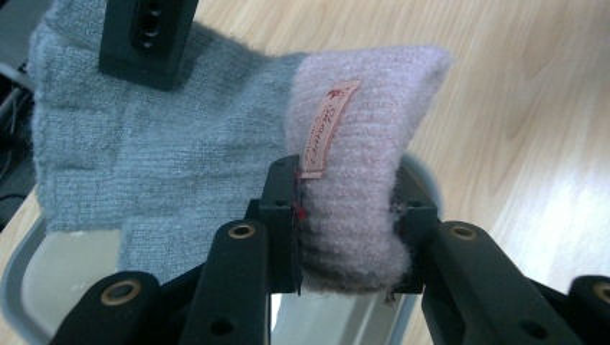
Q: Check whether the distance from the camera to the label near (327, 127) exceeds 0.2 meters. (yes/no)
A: no
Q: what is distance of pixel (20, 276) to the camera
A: 0.230 meters
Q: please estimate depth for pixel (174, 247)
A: 0.123 meters
